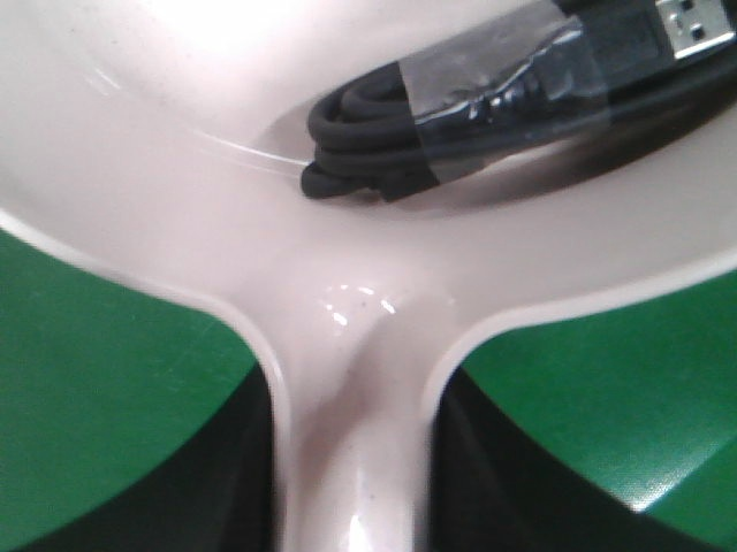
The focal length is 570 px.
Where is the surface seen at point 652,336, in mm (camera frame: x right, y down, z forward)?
(100, 29, 192)

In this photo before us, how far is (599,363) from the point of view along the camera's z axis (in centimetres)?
19.9

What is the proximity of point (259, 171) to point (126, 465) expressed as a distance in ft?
0.555

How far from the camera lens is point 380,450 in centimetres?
9.0

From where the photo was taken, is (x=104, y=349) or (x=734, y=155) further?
(x=104, y=349)

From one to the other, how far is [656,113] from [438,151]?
4.3cm

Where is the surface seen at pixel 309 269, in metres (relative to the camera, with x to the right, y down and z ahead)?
(-0.010, 0.004, 0.126)

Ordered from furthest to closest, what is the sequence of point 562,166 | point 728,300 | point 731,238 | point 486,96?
1. point 728,300
2. point 562,166
3. point 486,96
4. point 731,238

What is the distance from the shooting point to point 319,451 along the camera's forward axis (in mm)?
81

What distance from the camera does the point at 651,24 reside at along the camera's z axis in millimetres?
107

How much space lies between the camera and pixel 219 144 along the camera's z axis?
15.3 centimetres

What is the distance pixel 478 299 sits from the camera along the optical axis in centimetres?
10.4

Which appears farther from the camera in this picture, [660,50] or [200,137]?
[200,137]

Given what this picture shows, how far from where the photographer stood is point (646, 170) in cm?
11.8

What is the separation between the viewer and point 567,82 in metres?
0.111

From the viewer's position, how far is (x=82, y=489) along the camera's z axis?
0.259 meters

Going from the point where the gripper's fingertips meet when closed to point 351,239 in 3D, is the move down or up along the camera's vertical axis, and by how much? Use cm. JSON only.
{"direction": "up", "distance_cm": 3.2}

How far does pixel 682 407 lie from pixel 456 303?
14.5 centimetres

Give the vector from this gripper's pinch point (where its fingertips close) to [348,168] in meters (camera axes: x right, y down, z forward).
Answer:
(-0.001, -0.049, 0.012)

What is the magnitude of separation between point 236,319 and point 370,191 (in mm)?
54

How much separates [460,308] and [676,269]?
3.6cm

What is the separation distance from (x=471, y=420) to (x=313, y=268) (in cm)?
5.3

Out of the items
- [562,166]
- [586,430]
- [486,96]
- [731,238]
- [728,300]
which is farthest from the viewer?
[586,430]

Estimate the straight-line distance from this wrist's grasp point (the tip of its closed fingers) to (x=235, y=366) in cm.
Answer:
10.4

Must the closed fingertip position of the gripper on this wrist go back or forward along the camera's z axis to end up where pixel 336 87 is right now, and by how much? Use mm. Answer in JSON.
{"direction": "forward", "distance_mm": 31}

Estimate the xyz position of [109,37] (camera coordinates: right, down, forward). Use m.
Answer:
(-0.064, -0.056, 0.151)
